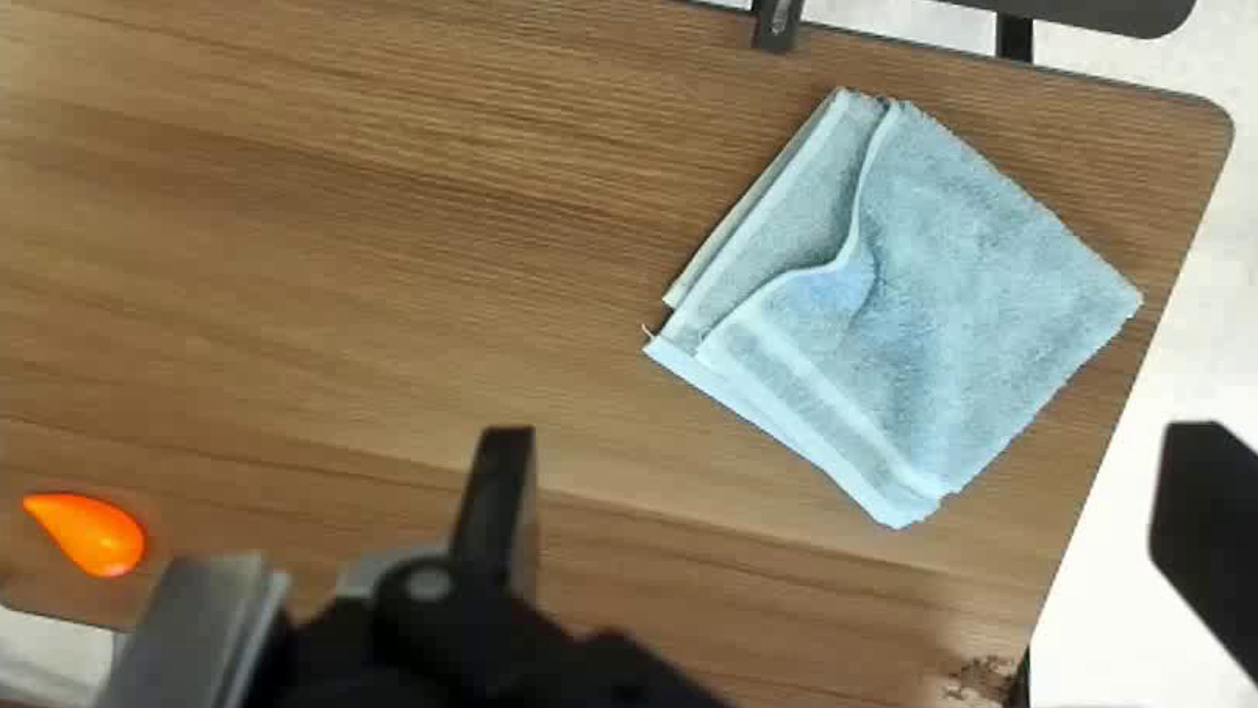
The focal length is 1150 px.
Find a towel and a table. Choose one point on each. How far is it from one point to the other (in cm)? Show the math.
Towel: at (957, 289), depth ~ 55.3 cm
Table: at (286, 211), depth ~ 59.5 cm
Offset in the image plane ~ 34.0 cm
Depth offset = 59.5 - 55.3 = 4.2 cm
Straight-line distance = sqrt(offset in the image plane**2 + depth offset**2) = sqrt(34.0**2 + 4.2**2) = 34.3 cm
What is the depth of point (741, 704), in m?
0.701
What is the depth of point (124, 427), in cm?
66.6
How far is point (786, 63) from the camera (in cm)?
53.7
